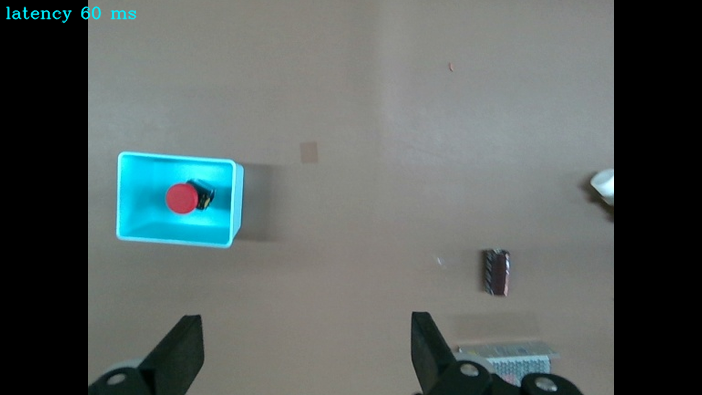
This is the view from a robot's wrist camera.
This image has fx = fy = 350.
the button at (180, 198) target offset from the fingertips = Left: 17.1 cm, up: 2.7 cm, forward: 26.1 cm
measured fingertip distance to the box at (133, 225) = 38.5 cm
